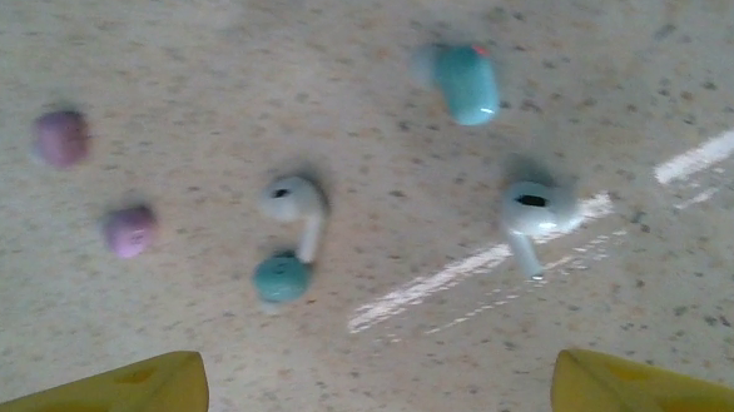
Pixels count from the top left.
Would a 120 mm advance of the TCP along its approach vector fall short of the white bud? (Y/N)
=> N
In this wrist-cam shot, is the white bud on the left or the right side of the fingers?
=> left
